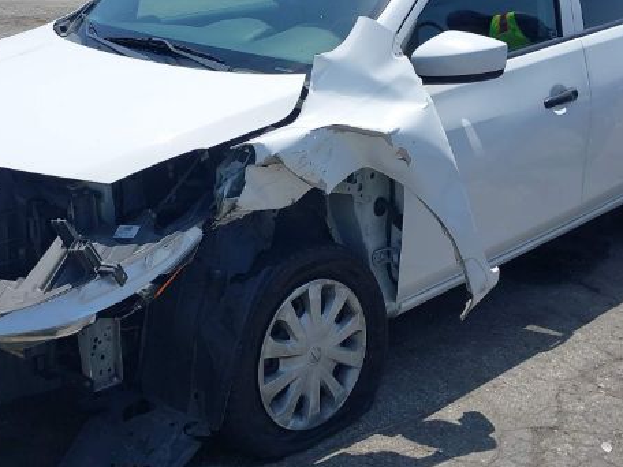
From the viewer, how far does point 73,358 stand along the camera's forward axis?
312 cm

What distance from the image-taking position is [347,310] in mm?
3567

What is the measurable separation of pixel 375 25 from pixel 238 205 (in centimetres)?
89

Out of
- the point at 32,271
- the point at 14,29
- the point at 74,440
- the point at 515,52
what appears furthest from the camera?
the point at 14,29

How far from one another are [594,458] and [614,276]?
182cm

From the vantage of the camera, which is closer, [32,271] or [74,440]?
[32,271]

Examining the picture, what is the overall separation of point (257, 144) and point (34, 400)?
1500 millimetres

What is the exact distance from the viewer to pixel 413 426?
3.72m

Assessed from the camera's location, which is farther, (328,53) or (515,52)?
(515,52)

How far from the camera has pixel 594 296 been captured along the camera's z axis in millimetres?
4997

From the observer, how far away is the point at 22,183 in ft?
10.5

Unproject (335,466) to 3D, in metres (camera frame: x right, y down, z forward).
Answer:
(0.08, 0.80, 3.45)

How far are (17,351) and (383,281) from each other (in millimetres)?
1493

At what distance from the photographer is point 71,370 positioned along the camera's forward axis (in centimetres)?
314

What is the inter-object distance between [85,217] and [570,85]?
2.34 metres

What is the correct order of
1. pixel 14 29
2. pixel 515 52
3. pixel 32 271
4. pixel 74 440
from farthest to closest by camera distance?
pixel 14 29, pixel 515 52, pixel 74 440, pixel 32 271

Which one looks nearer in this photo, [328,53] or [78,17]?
[328,53]

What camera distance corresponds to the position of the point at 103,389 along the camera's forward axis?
10.4 ft

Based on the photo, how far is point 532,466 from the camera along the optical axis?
355 centimetres

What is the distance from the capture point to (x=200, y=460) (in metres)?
3.45

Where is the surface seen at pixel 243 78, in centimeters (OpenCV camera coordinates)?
(-24, -55, 345)

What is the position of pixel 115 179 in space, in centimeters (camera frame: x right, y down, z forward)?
(-58, -16, 288)

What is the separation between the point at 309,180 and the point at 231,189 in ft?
0.93
